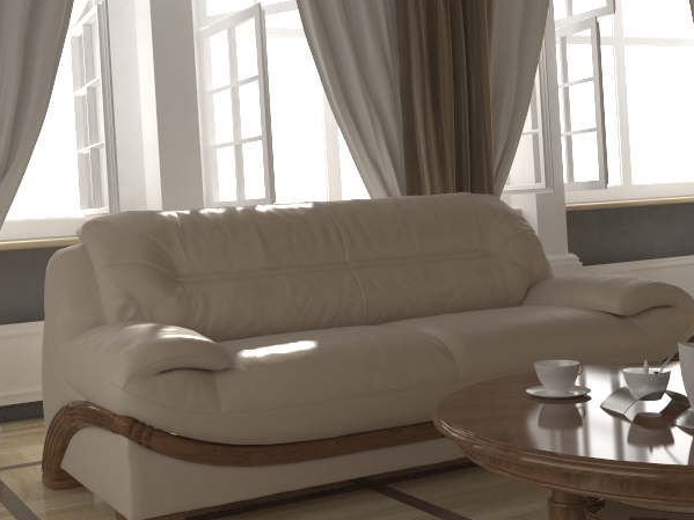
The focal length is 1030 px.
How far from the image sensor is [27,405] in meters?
4.56

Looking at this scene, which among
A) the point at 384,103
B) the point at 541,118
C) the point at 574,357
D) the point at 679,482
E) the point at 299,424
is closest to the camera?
the point at 679,482

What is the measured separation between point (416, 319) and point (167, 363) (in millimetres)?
1090

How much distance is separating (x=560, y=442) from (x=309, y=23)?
2.84 metres

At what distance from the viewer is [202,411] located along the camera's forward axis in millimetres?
2721

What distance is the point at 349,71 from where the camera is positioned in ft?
14.9

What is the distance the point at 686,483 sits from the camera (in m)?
1.83

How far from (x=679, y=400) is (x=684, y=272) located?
4.34 meters

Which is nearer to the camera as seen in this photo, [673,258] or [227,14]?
[227,14]

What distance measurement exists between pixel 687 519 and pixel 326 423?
953 millimetres

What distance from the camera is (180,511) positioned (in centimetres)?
275

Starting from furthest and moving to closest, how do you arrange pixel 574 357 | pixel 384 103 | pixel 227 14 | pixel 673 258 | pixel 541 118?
1. pixel 673 258
2. pixel 541 118
3. pixel 227 14
4. pixel 384 103
5. pixel 574 357

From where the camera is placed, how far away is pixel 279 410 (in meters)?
2.84

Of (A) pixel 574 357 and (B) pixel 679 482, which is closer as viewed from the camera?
(B) pixel 679 482

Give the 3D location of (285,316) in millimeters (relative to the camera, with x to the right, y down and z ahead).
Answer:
(-206, 189, 3440)

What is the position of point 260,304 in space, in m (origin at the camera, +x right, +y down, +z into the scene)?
(-0.29, 0.14, 3.39)

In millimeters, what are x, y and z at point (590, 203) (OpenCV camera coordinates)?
(1448, -344, 6287)

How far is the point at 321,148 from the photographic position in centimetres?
548

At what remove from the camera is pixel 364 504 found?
3047 mm

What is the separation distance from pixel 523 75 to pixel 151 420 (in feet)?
10.1

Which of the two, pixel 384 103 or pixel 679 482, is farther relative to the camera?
pixel 384 103

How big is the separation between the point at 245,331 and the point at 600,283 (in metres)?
1.28

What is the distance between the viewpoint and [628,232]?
6.42 meters
